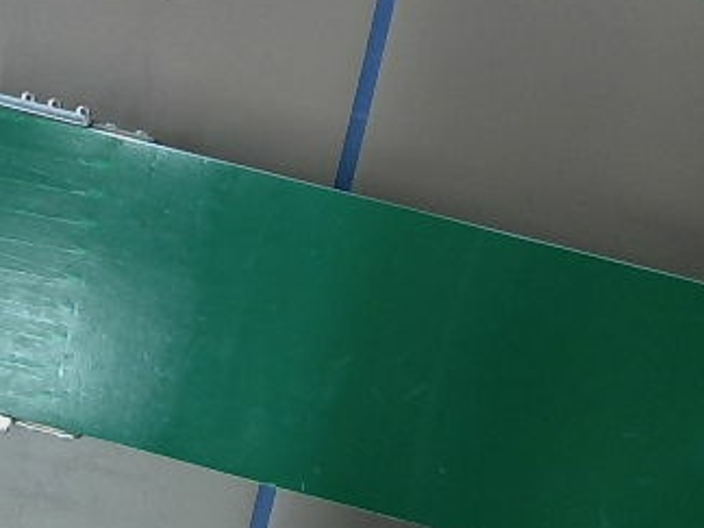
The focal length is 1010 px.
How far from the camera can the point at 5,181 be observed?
0.487 meters

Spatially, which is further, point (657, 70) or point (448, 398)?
point (657, 70)

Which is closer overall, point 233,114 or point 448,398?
point 448,398

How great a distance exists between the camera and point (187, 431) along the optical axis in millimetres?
490

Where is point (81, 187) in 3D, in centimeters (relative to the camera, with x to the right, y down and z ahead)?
(-13.4, -3.8, 48.9)

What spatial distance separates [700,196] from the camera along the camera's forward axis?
582mm

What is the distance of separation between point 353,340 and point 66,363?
0.142 metres

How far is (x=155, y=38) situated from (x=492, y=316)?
24.5cm

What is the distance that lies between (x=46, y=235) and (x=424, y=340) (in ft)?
0.636

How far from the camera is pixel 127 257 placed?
490mm

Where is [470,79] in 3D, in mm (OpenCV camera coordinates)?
(66, -104, 574)

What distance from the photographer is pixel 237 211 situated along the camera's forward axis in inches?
19.41

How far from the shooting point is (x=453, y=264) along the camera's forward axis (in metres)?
0.498

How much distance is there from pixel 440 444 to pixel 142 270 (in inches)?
6.65

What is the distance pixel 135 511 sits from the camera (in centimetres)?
56.0

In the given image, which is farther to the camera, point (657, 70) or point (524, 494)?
point (657, 70)

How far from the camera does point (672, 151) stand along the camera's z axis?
58.1 cm

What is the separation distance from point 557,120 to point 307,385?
0.213 metres

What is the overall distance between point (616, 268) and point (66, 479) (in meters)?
0.318

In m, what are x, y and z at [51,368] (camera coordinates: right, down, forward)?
(-0.149, 0.052, 0.487)

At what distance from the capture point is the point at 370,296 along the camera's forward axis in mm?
496
